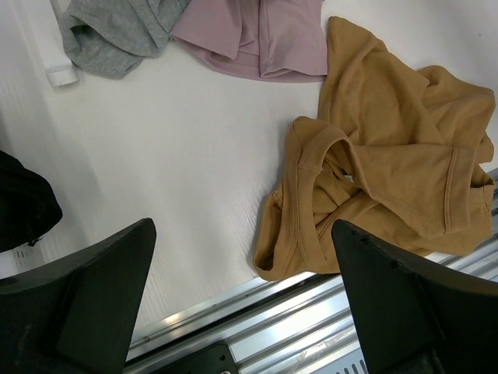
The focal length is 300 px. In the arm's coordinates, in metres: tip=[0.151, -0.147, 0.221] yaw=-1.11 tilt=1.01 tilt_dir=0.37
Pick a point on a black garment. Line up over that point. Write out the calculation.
Black garment: at (29, 209)
Where the gripper would land: (223, 231)
Gap right in the image: about -0.168 m
Gap up in the image: about 0.015 m
Image right, in the arm's axes = (cos(yaw), sin(yaw)) = (cos(-1.11), sin(-1.11)) = (0.445, -0.896)
Image up, in the arm's axes = (-sin(yaw), cos(yaw)) = (0.896, 0.445)
Move = gap right * image right + gap up * image up = -0.168 * (0.445, -0.896) + 0.015 * (0.896, 0.445) = (-0.061, 0.157) m
Target = tip + move = (0.151, -0.147) + (-0.061, 0.157) = (0.090, 0.010) m
Length of the move = sqrt((-0.061)^2 + 0.157^2) = 0.168 m
Lined up before moving (within 0.02 m)? 0.168 >= 0.02, so no
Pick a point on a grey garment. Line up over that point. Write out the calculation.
Grey garment: at (110, 35)
Where the gripper would land: (223, 231)
Gap right in the image: about -0.135 m
Gap up in the image: about 0.218 m
Image right, in the arm's axes = (cos(yaw), sin(yaw)) = (cos(-1.11), sin(-1.11)) = (0.445, -0.896)
Image up, in the arm's axes = (-sin(yaw), cos(yaw)) = (0.896, 0.445)
Move = gap right * image right + gap up * image up = -0.135 * (0.445, -0.896) + 0.218 * (0.896, 0.445) = (0.135, 0.218) m
Target = tip + move = (0.151, -0.147) + (0.135, 0.218) = (0.286, 0.071) m
Length of the move = sqrt(0.135^2 + 0.218^2) = 0.256 m
Lined up before moving (within 0.02 m)? 0.256 >= 0.02, so no
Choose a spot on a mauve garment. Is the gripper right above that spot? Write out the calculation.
Mauve garment: at (270, 40)
Where the gripper would land: (223, 231)
Gap right in the image: about 0.053 m
Gap up in the image: about 0.239 m
Image right, in the arm's axes = (cos(yaw), sin(yaw)) = (cos(-1.11), sin(-1.11)) = (0.445, -0.896)
Image up, in the arm's axes = (-sin(yaw), cos(yaw)) = (0.896, 0.445)
Move = gap right * image right + gap up * image up = 0.053 * (0.445, -0.896) + 0.239 * (0.896, 0.445) = (0.238, 0.059) m
Target = tip + move = (0.151, -0.147) + (0.238, 0.059) = (0.389, -0.088) m
Length of the move = sqrt(0.238^2 + 0.059^2) = 0.245 m
Lined up (within 0.02 m)? 0.245 >= 0.02, so no
